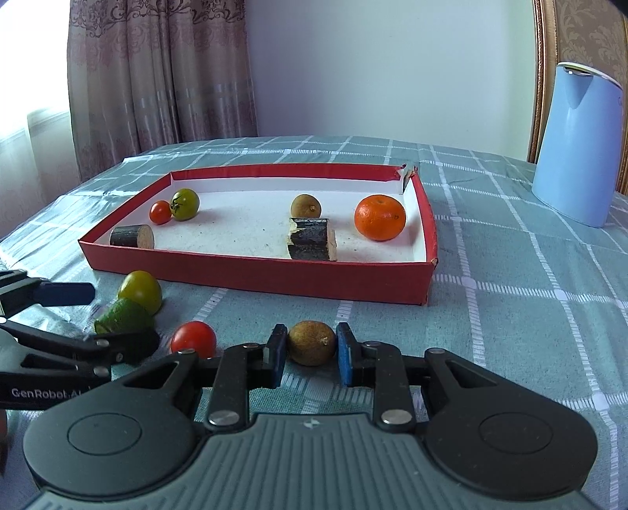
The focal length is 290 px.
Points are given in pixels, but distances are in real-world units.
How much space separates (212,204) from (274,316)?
0.207 m

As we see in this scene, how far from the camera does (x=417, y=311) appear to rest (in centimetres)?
18.5

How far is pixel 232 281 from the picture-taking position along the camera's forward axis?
208mm

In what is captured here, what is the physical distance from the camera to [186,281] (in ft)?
0.715

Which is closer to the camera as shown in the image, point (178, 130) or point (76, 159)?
point (76, 159)

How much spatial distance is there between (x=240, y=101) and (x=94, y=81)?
746 millimetres

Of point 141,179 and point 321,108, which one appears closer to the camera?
point 141,179

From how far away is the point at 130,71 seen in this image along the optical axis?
73.3 cm

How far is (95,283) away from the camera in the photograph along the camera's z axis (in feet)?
0.739

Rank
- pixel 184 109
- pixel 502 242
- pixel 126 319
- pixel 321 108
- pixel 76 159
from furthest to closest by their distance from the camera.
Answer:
pixel 321 108, pixel 184 109, pixel 76 159, pixel 502 242, pixel 126 319

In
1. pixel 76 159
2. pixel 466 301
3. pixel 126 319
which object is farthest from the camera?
pixel 76 159

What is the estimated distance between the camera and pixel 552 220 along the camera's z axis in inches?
11.41

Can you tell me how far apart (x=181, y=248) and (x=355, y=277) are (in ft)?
0.569

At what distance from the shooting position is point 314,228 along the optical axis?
0.216m

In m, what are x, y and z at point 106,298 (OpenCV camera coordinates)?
(-0.178, 0.032, 0.208)

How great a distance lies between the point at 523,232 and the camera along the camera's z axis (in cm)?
26.4

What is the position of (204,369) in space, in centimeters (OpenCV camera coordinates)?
(-3.4, 3.4, 8.5)

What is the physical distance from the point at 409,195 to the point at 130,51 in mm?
1065

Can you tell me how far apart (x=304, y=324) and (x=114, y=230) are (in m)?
0.213

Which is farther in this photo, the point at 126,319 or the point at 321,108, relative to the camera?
the point at 321,108

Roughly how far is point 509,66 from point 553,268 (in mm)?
925

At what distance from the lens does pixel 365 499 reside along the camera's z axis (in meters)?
0.036

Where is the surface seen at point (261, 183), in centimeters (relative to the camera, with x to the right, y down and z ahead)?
(-6.4, -9.9, 35.9)
